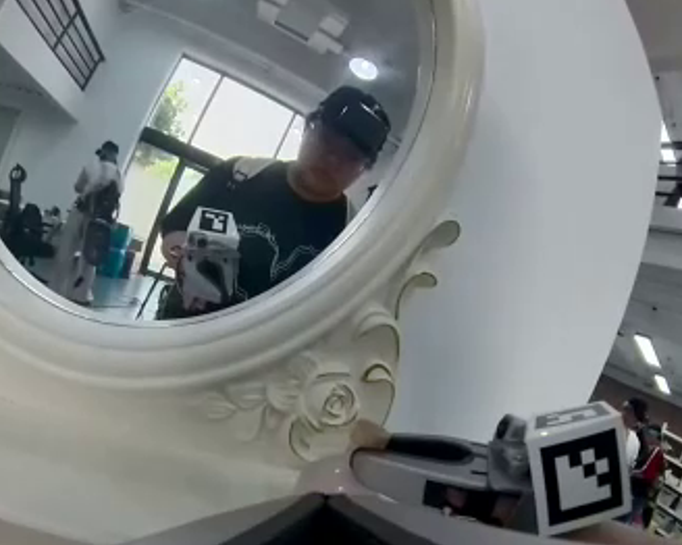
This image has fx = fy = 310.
Going by depth from the camera, is the spot at pixel [522, 144] the nearer one relative to the spot at pixel [394, 240]? Format: JSON
=> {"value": false}
The spot at pixel [522, 144] from the spot at pixel [504, 504], distance, in millimetres? Format: JSON
=> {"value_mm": 444}
Which one is deeper in the image, the spot at pixel [554, 327] or the spot at pixel [134, 471]? Format: JSON
=> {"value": "spot at pixel [554, 327]"}
Give the range difference of the spot at pixel [285, 171] relative to the spot at pixel [504, 504]. In millimetres, please. Format: JSON
=> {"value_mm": 134}
Judge whether the spot at pixel [80, 485] lies more than 90 mm away from the camera. Format: JSON
=> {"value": true}
What is the distance between the spot at pixel [80, 485] and the spot at pixel [285, 171], measured point to point, in millimetres? Format: JSON
=> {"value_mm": 326}
Judging from the image, how far is the spot at pixel [134, 471] from the spot at pixel [554, 327], in millimetres? Format: JSON
=> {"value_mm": 664}
